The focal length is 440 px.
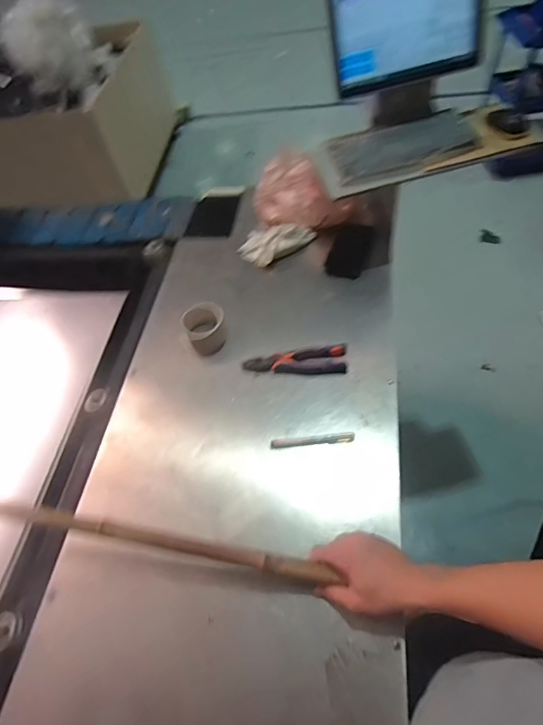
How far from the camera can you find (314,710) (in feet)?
1.750

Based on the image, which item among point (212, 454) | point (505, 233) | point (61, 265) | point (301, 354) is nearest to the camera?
point (212, 454)

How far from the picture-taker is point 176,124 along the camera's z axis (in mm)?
2538

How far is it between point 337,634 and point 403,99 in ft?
3.193

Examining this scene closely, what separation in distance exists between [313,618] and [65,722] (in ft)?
1.077

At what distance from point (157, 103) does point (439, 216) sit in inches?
63.48

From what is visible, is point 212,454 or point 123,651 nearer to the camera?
point 123,651

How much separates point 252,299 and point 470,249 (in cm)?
171.4

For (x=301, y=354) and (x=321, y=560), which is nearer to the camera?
(x=321, y=560)

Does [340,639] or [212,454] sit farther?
[212,454]

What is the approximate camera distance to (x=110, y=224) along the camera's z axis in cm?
108.8

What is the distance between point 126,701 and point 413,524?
1050 mm

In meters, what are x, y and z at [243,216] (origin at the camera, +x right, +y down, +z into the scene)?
(-0.068, -0.351, 1.050)

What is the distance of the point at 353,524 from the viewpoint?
2.147 feet

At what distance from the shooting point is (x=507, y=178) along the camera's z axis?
210.6 cm

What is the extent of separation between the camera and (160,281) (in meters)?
0.962

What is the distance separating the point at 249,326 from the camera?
86.4 centimetres

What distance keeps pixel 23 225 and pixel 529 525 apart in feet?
5.055

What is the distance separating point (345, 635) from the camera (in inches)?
22.25

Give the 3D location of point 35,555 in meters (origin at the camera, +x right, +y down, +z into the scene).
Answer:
(-0.365, 0.299, 0.675)

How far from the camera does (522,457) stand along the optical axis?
5.032 ft

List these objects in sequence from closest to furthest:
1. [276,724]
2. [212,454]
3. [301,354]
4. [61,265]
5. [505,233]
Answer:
[276,724] < [212,454] < [301,354] < [61,265] < [505,233]

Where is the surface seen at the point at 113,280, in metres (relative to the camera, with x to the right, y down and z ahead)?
(-0.371, -0.191, 1.025)
